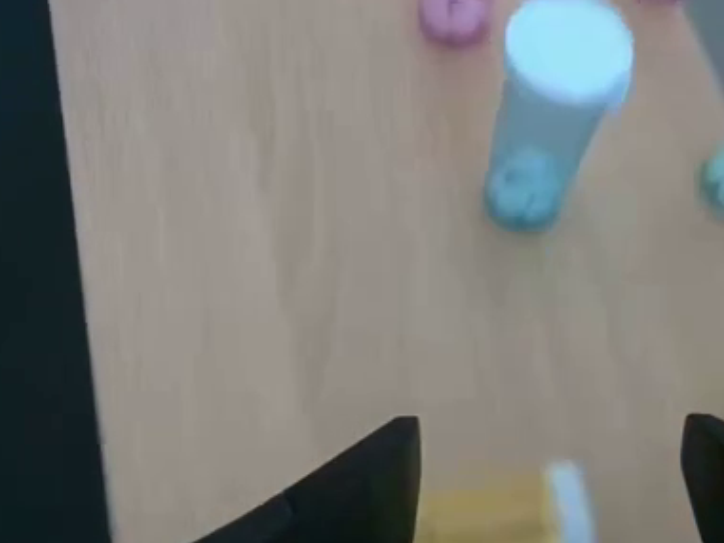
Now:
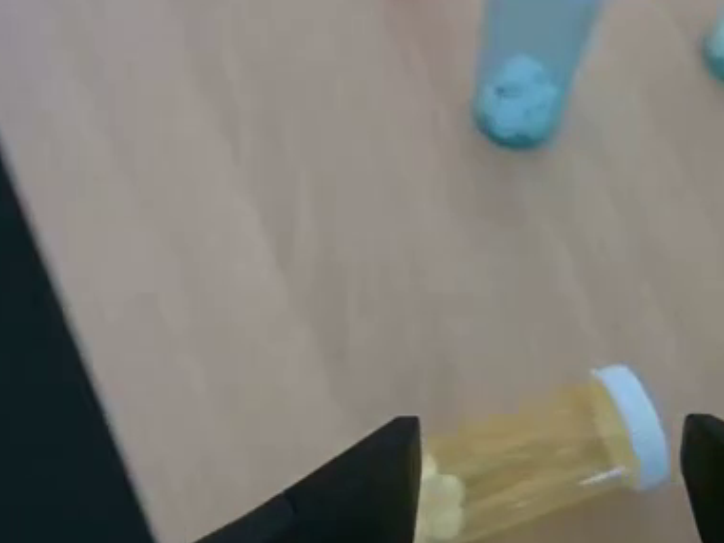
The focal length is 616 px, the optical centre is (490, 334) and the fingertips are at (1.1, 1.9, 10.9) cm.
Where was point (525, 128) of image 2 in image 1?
[525, 214]
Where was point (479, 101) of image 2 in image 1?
[489, 184]
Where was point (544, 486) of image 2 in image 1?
out of view
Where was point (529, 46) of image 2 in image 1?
[538, 141]
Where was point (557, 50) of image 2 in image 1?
[563, 148]
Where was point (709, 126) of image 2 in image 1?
[696, 242]
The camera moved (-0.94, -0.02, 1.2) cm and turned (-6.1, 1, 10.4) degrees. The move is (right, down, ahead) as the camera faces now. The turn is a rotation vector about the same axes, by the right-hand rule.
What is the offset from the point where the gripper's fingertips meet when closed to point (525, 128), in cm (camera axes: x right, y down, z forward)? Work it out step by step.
In image 1: (525, 214)
Lens distortion: small
Corrected for the turn = (525, 214) rotated by (6.1, -1, -10.4) degrees = (486, 141)
Disparity in x = 486 - 525 = -39 px
Pixels from centre = 486 - 490 = -4 px
Depth = (focal length * move right - pixels from centre * move ahead) / disparity = (616 * (-0.94) - (-4) * 1.2) / (-39) = (-579.04 - (-4.8)) / (-39) = -574.24 / (-39) = 14.7 cm
Right of the camera = (x - centre x) * depth / focal length = (525 - 490) * 14.7 / 616 = 0.8 cm
Down from the camera = (y - centre y) * depth / focal length = (128 - 334) * 14.7 / 616 = -4.9 cm
From the fingertips = (right, down, depth) - fingertips = (0.8, -4.9, 14.7) - (1.1, 1.9, 10.9) = (-0.3, -6.8, 3.8) cm
Between the fingers? no
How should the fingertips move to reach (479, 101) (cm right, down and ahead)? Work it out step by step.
In image 1: (489, 184)
Lens distortion: small
Corrected for the turn = (489, 184) rotated by (6.1, -1, -10.4) degrees = (444, 116)
Disparity in x = 444 - 479 = -35 px
Pixels from centre = 444 - 490 = -46 px
Depth = (focal length * move right - pixels from centre * move ahead) / disparity = (616 * (-0.94) - (-46) * 1.2) / (-35) = (-579.04 - (-55.2)) / (-35) = -523.84 / (-35) = 15.0 cm
Right of the camera = (x - centre x) * depth / focal length = (479 - 490) * 15.0 / 616 = -0.3 cm
Down from the camera = (y - centre y) * depth / focal length = (101 - 334) * 15.0 / 616 = -5.7 cm
From the fingertips = (right, down, depth) - fingertips = (-0.3, -5.7, 15.0) - (1.1, 1.9, 10.9) = (-1.4, -7.6, 4.1) cm
Between the fingers? no
